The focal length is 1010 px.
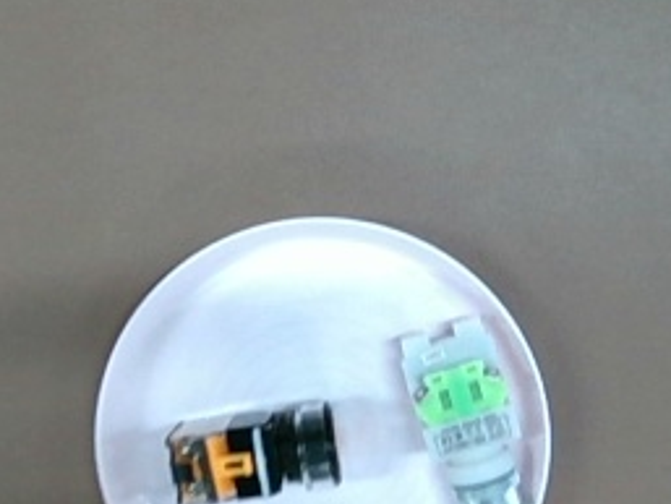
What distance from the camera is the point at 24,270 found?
42.0 centimetres

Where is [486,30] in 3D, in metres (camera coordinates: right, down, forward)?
(0.058, -0.084, 0.408)

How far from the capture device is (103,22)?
413 mm

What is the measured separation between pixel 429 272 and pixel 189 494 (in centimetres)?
12.9

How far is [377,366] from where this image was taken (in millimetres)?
413

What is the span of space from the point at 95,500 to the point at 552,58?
26.0cm

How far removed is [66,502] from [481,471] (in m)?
0.18

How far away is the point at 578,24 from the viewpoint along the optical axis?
40.7 cm

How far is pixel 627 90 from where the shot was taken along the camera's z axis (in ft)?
1.33

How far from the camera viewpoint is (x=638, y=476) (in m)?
0.41

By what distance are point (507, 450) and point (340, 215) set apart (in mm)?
115

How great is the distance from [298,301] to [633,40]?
163 millimetres

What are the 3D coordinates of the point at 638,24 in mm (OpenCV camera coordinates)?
(115, -85, 406)

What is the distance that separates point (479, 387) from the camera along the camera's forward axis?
38.5cm

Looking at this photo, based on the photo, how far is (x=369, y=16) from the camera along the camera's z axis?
409 millimetres

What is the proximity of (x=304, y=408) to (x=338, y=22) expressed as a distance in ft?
0.50

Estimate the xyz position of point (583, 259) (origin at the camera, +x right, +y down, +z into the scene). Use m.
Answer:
(0.098, 0.004, 0.411)

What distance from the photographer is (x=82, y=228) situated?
418 mm
